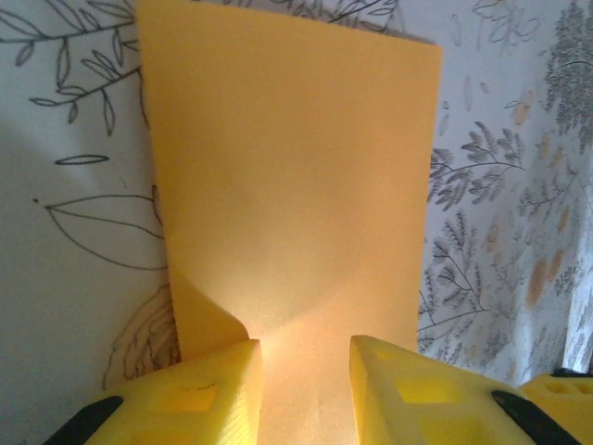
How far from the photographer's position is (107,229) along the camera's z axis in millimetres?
66

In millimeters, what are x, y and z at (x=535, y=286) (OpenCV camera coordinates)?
(169, 45, 256)

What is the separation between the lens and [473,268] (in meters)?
0.178

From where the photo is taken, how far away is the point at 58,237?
2.41 inches

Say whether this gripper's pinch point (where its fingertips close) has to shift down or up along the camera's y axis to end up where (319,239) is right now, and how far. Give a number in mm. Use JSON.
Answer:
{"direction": "up", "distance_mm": 30}

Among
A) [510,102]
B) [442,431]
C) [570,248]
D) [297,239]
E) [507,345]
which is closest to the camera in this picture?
[442,431]

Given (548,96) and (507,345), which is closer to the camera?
(548,96)

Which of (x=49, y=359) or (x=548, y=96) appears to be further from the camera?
(x=548, y=96)

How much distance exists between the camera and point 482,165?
0.524ft

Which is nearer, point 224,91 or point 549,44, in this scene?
point 224,91

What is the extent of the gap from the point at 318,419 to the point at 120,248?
0.290ft

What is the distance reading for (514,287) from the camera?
227 millimetres

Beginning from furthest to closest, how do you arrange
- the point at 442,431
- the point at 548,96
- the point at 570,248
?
the point at 570,248 → the point at 548,96 → the point at 442,431

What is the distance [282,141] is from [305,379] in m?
0.072

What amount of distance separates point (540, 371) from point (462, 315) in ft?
0.735

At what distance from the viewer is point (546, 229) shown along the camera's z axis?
24.5 centimetres

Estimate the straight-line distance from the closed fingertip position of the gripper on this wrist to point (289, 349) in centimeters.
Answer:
1.0

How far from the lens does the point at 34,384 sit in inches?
2.50

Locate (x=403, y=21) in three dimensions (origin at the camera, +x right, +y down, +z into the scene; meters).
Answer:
(0.031, -0.060, 0.106)

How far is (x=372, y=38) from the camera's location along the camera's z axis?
3.82 inches

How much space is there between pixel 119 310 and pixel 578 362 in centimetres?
58.1

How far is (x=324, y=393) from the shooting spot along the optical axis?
0.118 m

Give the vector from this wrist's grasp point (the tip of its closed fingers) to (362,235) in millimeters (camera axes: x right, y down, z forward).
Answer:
(18, -31, 19)

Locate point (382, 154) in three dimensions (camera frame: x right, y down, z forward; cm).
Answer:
(2.5, -2.1, 11.0)

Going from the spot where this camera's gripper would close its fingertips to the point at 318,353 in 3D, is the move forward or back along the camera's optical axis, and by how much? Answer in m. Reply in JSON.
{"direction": "forward", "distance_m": 0.017}
